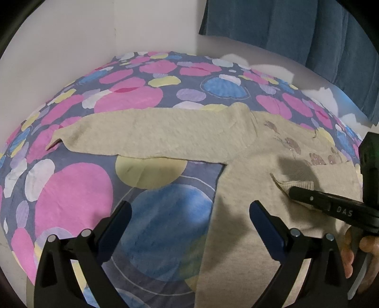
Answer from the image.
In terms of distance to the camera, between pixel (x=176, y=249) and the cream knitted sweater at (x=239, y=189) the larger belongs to the cream knitted sweater at (x=239, y=189).
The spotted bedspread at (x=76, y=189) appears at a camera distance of 14.8 cm.
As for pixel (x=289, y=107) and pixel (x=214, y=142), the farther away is pixel (x=289, y=107).
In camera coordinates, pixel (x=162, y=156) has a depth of 20.0 cm.
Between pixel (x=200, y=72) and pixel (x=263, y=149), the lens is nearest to pixel (x=263, y=149).
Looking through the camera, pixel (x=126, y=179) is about 17.0 cm away.
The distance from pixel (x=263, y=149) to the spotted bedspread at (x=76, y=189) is 30.0 cm.
